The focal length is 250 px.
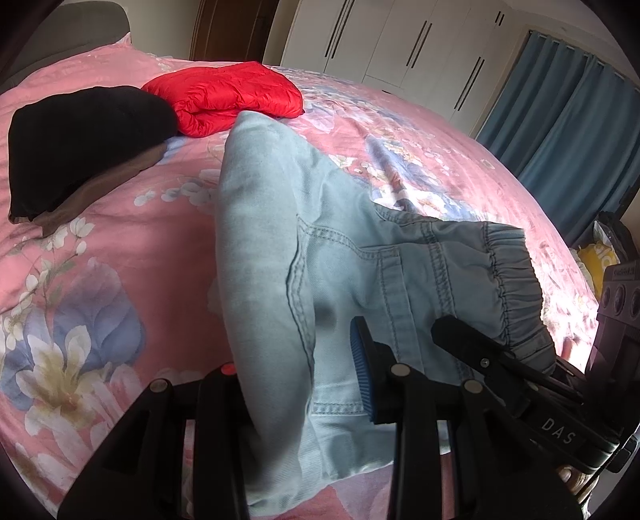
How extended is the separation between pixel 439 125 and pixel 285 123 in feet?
2.718

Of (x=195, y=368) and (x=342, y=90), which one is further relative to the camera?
(x=342, y=90)

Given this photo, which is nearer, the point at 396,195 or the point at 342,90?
the point at 396,195

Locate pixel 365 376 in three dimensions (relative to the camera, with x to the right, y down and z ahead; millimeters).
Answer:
(16, 42, 81)

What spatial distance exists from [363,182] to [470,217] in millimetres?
197

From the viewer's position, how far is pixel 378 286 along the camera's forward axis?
0.474 ft

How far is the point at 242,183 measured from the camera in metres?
0.099

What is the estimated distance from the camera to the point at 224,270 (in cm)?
8.6

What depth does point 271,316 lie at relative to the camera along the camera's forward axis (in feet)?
0.266

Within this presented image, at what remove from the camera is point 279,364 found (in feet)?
0.245

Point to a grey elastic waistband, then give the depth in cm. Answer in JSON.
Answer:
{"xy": [516, 288], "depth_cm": 11.3}

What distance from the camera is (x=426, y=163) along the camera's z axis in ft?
1.439

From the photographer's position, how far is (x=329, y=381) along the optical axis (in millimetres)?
113

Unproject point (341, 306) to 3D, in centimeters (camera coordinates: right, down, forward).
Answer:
(1.2, 2.5, 13.4)

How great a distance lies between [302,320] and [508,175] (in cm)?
101.2

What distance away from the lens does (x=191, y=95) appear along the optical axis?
23.1 cm

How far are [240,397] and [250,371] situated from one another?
0.011 meters

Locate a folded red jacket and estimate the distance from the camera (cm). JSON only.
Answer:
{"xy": [228, 96], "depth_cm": 26.8}

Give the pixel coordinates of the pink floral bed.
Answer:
(100, 240)

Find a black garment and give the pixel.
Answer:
[80,136]

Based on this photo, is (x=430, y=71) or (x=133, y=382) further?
(x=430, y=71)
